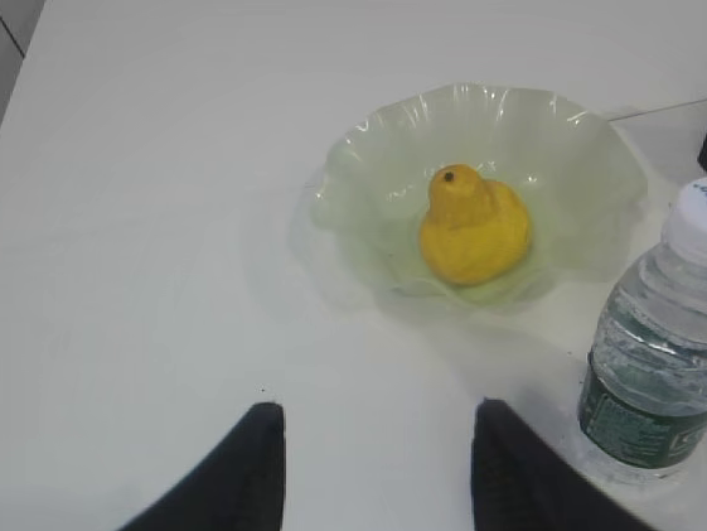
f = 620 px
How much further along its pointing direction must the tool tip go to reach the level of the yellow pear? ~27.6 centimetres
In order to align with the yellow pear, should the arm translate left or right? Right
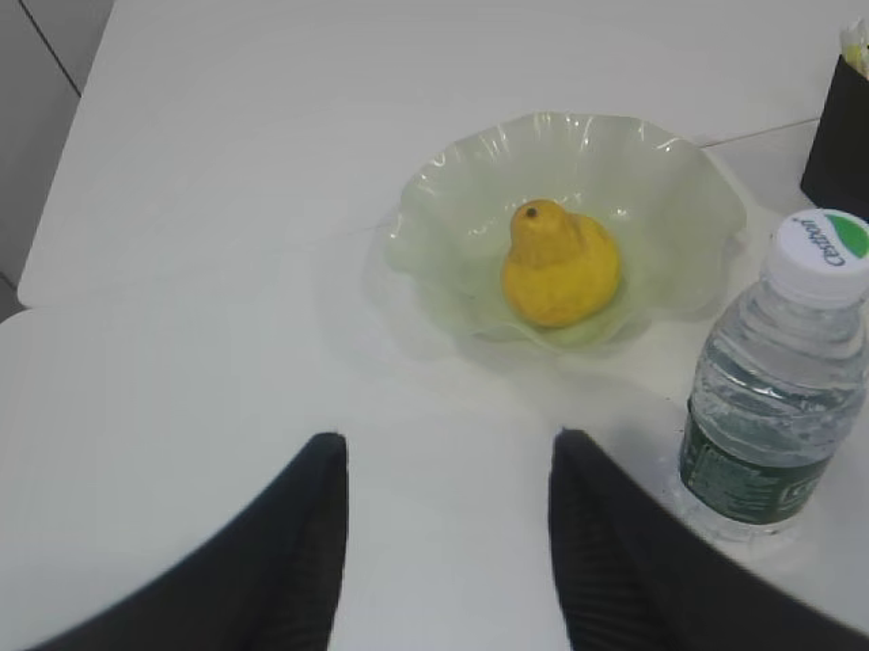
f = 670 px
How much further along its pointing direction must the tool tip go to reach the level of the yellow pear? ~27.3 centimetres
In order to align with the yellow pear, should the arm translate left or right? Right
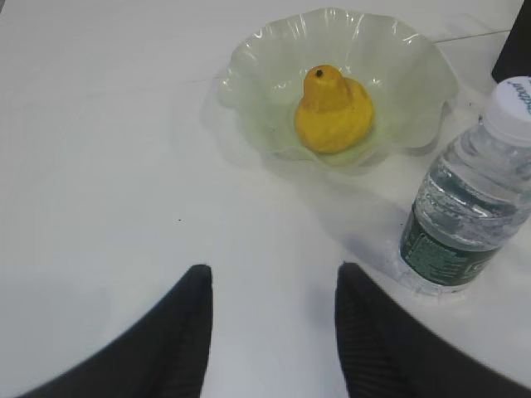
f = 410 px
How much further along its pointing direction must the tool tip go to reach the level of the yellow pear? ~25.6 centimetres
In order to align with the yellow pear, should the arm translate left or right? Right
